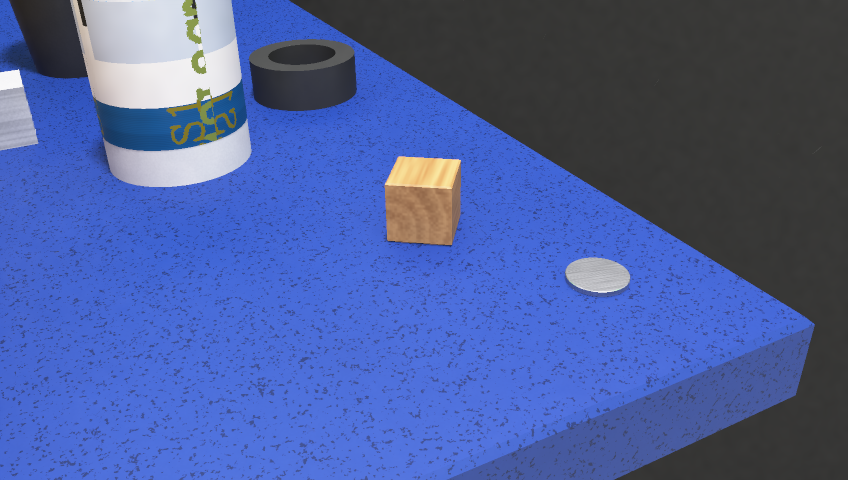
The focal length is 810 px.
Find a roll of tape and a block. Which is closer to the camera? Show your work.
Roll of tape: pixel (305, 79), depth ≈ 36.9 cm
Block: pixel (423, 200), depth ≈ 26.0 cm
Compare the depths: 26.0 < 36.9
Answer: block
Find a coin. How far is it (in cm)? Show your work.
Pixel: (597, 277)
Endpoints: (565, 277), (629, 277)
Size in the image = 629 - 565 = 64 px
Real size ≈ 1.9 cm
Depth = focal length × real size / size in the image = 810 × 1.9 / 64 = 24.0 cm
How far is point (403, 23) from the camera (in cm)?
110.4
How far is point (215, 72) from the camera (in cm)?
30.0
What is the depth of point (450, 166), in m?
0.269
